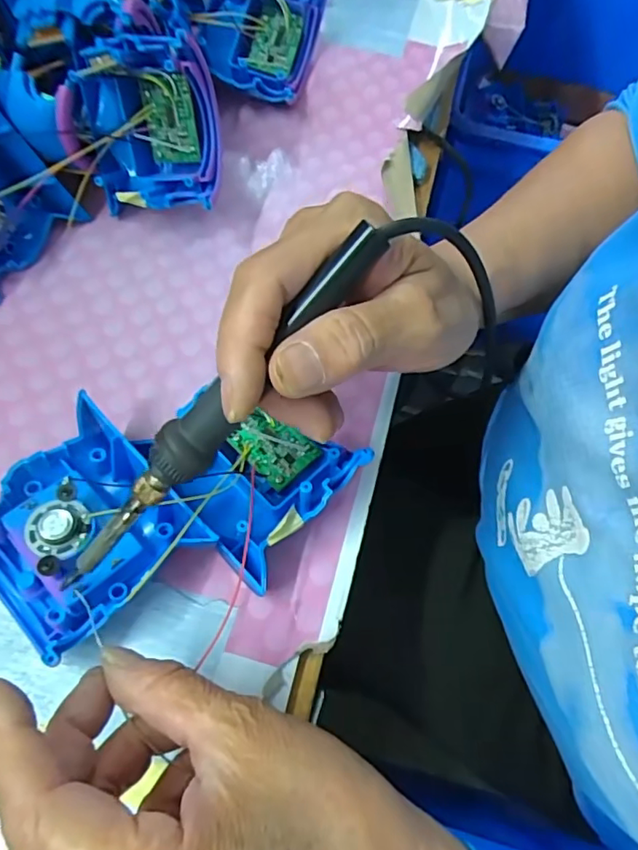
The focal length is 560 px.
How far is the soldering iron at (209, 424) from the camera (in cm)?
20.5
